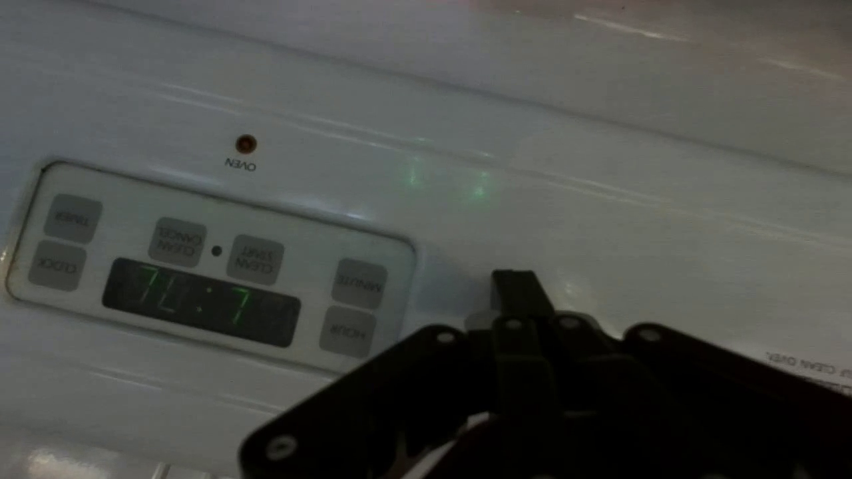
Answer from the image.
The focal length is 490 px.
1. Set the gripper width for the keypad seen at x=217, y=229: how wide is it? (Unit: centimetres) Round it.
Around 5 cm across.
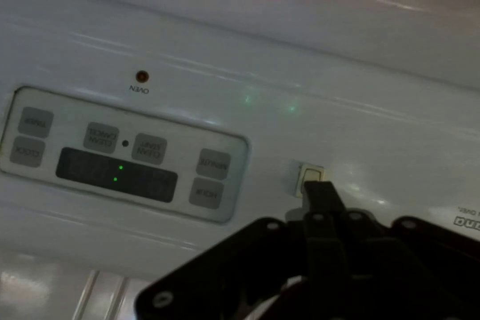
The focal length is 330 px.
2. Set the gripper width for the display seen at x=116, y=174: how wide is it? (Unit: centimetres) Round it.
Around 2 cm across.
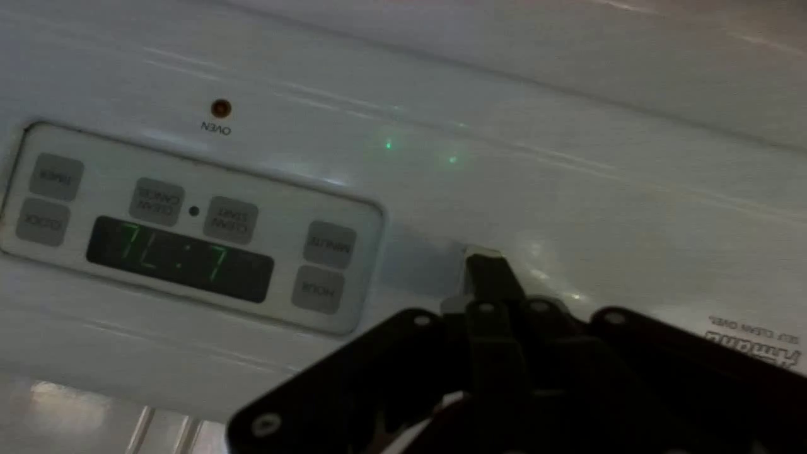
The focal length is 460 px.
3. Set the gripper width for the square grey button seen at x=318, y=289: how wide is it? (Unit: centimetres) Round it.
Around 2 cm across.
